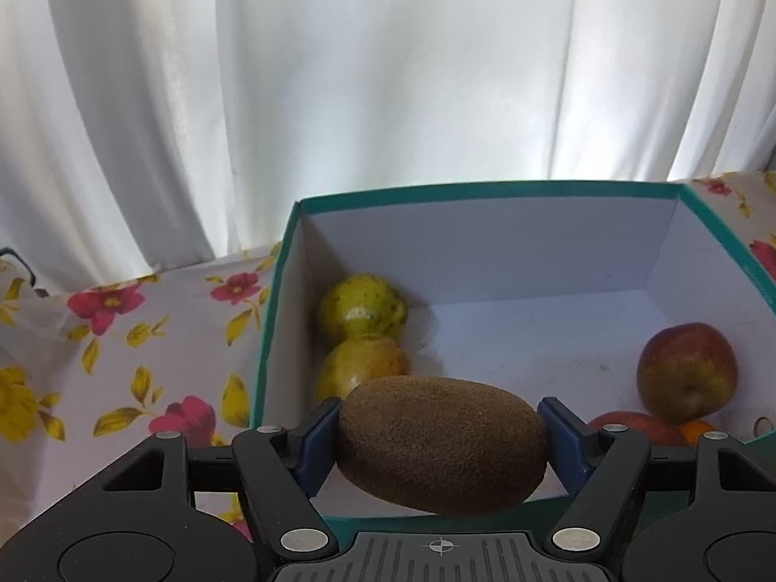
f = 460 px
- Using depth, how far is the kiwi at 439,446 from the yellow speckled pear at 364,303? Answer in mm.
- ~187 millimetres
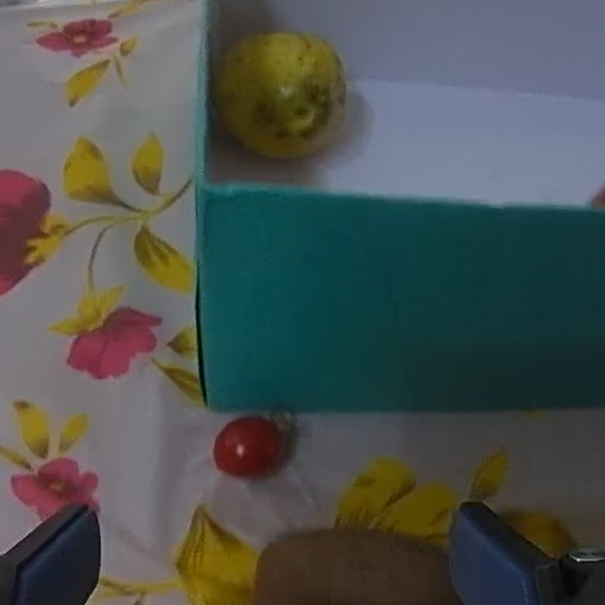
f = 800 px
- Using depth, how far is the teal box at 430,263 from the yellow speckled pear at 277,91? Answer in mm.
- ~146 millimetres
